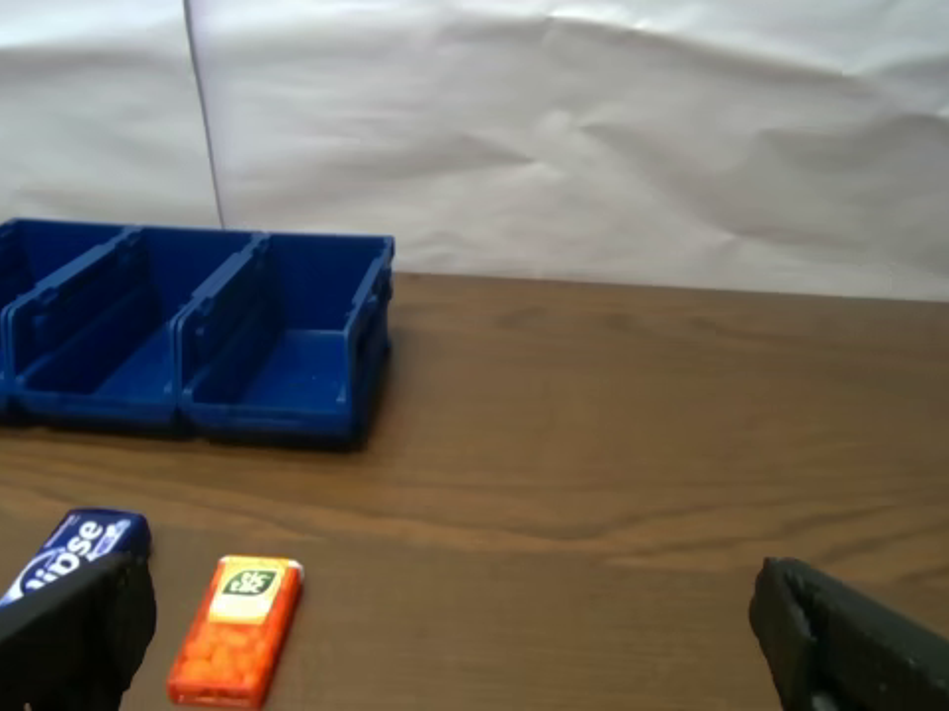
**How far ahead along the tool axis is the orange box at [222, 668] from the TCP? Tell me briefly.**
9.0 cm ahead.

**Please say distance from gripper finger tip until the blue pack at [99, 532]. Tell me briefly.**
Estimated at 26.3 cm.

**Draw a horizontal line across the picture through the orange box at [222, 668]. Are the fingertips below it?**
No.

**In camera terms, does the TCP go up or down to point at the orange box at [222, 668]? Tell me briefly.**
Down from the camera's view.

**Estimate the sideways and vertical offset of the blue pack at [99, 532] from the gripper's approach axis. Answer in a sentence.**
Go 16.9 cm to the left and 13.6 cm down.

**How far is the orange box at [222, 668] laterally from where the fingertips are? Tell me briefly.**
9.4 cm to the left, more or less.

